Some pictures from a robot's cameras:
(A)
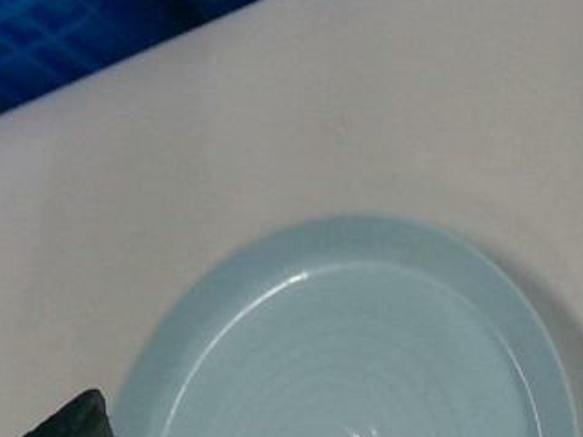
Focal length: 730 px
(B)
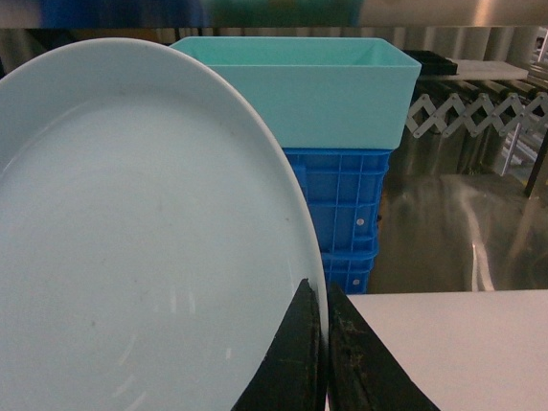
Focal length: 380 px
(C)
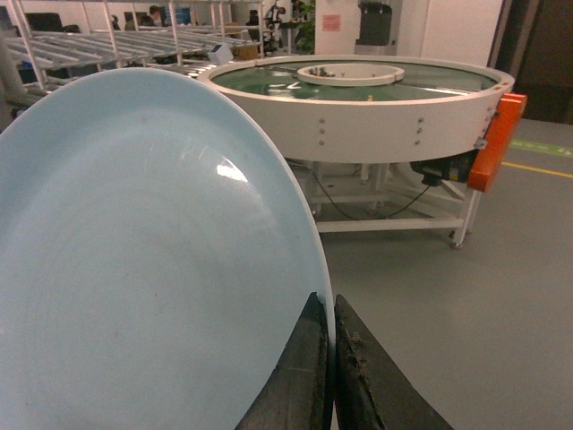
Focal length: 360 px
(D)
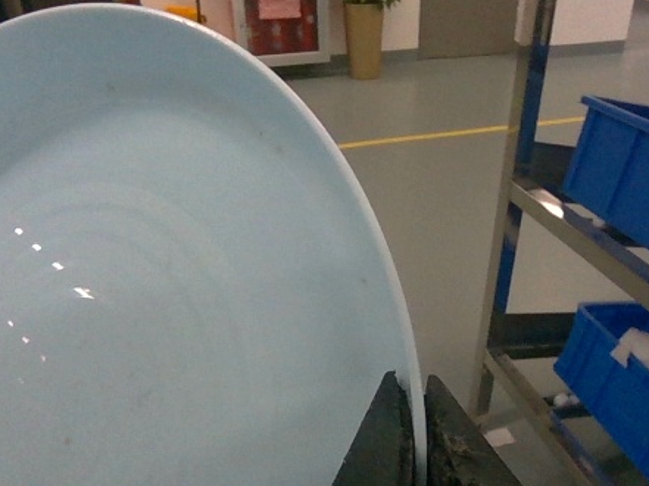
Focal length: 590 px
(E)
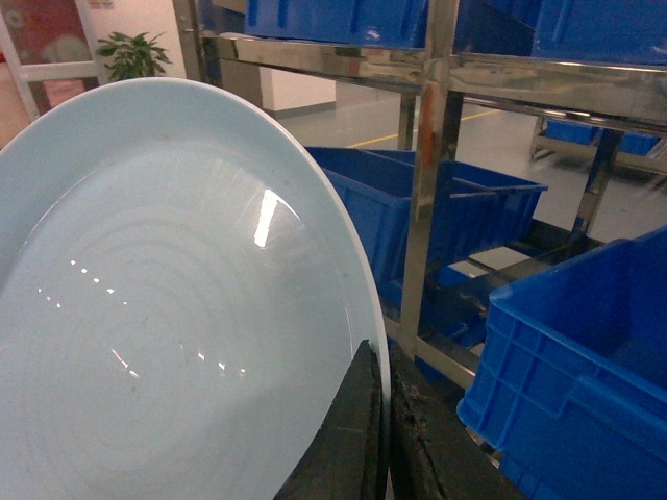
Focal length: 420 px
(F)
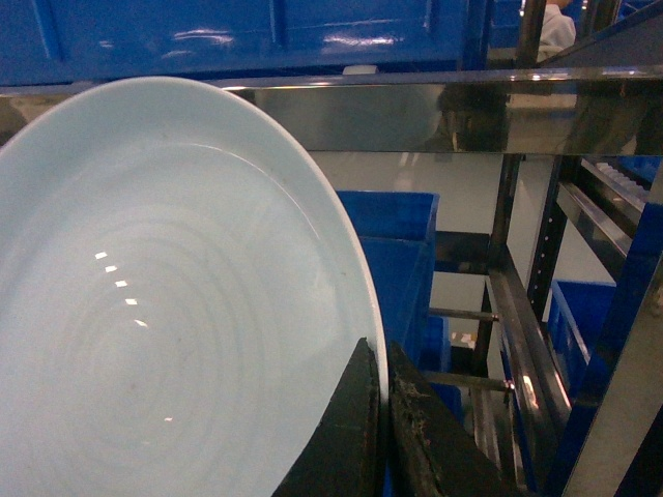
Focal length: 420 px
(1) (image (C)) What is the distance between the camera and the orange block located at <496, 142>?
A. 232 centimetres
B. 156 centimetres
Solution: B. 156 centimetres
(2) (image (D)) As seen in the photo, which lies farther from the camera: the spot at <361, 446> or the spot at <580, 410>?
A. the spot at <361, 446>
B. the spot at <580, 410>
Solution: B. the spot at <580, 410>
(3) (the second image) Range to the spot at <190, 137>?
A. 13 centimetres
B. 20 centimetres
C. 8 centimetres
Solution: A. 13 centimetres
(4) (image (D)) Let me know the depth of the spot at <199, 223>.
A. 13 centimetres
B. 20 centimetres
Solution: A. 13 centimetres
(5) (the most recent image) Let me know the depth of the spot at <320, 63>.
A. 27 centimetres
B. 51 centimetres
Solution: A. 27 centimetres
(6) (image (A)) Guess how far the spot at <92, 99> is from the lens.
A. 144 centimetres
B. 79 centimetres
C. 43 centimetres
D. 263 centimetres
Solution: C. 43 centimetres
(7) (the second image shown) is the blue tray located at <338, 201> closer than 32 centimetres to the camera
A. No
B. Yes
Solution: A. No
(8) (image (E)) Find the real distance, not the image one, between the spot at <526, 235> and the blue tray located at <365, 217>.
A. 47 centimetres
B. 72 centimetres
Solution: B. 72 centimetres
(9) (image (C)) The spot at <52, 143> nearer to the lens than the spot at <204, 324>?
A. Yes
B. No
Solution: B. No
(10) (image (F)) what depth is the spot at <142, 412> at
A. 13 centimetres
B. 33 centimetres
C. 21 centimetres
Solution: A. 13 centimetres
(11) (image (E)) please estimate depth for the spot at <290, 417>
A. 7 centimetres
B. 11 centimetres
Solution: B. 11 centimetres
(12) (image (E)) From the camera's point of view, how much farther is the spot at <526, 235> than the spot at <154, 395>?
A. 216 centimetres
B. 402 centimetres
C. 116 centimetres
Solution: C. 116 centimetres
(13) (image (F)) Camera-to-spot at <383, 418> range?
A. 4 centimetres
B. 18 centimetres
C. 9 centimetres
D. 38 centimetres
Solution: C. 9 centimetres
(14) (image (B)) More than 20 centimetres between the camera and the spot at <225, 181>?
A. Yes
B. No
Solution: B. No
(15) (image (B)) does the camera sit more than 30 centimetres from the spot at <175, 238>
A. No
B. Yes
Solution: A. No
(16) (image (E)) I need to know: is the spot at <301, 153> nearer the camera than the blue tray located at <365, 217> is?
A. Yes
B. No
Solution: A. Yes
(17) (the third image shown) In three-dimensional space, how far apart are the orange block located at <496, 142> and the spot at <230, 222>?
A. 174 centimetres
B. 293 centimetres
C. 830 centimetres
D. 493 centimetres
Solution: A. 174 centimetres
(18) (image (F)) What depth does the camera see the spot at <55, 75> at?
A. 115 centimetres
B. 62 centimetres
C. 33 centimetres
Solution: C. 33 centimetres
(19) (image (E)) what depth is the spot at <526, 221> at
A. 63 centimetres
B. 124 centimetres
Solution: B. 124 centimetres
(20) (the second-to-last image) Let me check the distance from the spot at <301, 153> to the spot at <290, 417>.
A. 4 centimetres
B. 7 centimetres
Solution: B. 7 centimetres
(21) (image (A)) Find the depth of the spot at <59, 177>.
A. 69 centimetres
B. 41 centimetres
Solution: B. 41 centimetres
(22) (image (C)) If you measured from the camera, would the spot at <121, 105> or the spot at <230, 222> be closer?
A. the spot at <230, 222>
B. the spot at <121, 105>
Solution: A. the spot at <230, 222>
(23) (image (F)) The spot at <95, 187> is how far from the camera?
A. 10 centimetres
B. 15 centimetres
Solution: B. 15 centimetres
